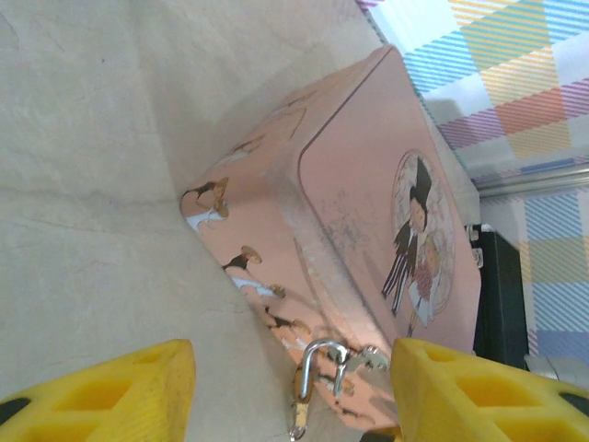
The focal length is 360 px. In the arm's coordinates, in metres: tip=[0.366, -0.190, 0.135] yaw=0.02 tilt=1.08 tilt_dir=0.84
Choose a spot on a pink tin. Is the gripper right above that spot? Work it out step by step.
Pink tin: pixel (368, 212)
Going straight down, the gripper lands at: (92, 341)
Error right in the image ≈ 0.093 m
Error up in the image ≈ 0.063 m
Image right, in the arm's axes = (cos(yaw), sin(yaw)) = (cos(0.02), sin(0.02)) = (1.000, 0.020)
Image up, in the arm's axes = (-sin(yaw), cos(yaw)) = (-0.020, 1.000)
Move = error right * image right + error up * image up = 0.093 * (1.000, 0.020) + 0.063 * (-0.020, 1.000) = (0.092, 0.065) m
Goal = tip + move = (0.366, -0.190) + (0.092, 0.065) = (0.458, -0.125) m
Length of the move = sqrt(0.092^2 + 0.065^2) = 0.113 m
Lined up (within 0.02 m)? 0.113 >= 0.02, so no
